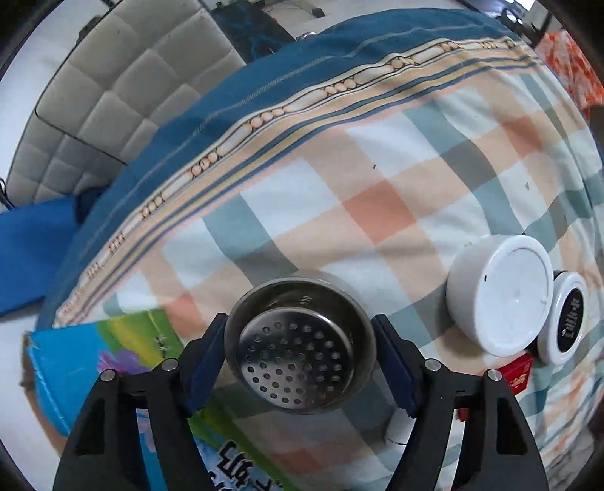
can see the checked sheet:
Yes.
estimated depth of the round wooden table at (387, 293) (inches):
Can't see any round wooden table.
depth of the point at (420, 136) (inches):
4.7
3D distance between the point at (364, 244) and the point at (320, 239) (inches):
1.0
